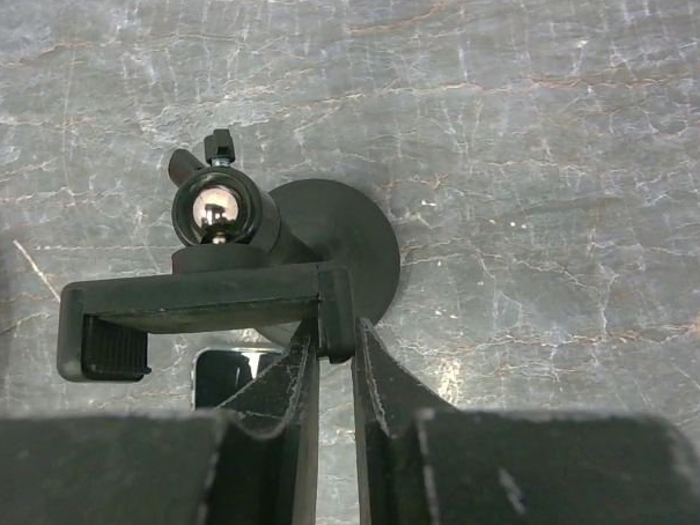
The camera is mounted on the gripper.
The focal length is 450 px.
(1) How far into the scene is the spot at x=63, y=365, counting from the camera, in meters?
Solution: Roughly 0.103 m from the viewpoint.
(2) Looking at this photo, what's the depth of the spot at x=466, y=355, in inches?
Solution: 11.9 in from the camera.
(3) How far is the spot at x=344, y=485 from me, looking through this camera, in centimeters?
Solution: About 30.3 cm.
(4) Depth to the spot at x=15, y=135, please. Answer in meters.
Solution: Looks like 0.342 m.
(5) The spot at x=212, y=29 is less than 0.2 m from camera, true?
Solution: No.
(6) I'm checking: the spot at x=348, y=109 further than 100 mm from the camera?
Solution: Yes.
